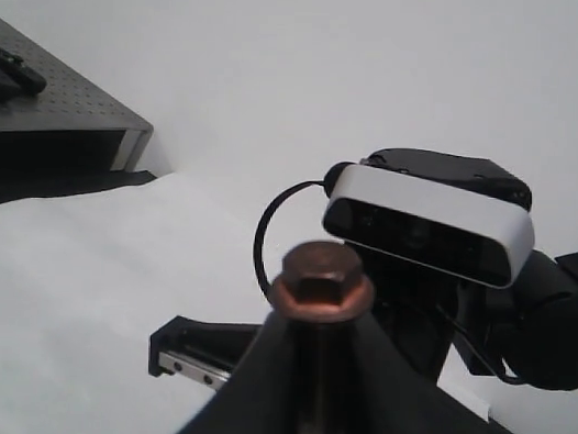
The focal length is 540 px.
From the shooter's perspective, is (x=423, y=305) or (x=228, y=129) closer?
(x=423, y=305)

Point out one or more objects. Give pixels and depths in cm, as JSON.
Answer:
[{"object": "bolt", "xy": [319, 293], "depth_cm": 9.7}]

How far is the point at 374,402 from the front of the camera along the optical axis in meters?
0.080

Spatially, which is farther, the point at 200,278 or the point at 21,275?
the point at 200,278

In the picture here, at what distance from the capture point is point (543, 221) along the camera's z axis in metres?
0.684

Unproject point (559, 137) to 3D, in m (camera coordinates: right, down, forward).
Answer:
(0.336, -0.098, 0.662)

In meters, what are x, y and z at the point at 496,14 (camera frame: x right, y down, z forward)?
(0.259, -0.253, 0.666)

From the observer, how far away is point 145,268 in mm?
616

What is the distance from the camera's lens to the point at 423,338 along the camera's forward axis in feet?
0.713

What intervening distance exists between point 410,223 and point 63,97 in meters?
0.708

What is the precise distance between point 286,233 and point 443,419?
29.19 inches

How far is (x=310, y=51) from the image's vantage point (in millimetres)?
755

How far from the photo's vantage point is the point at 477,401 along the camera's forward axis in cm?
75.9

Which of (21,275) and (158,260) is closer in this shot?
(21,275)

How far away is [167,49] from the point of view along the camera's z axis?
836mm

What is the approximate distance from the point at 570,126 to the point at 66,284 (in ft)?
1.958

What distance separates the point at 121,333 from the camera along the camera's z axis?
0.505m

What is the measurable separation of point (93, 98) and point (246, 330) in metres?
0.713
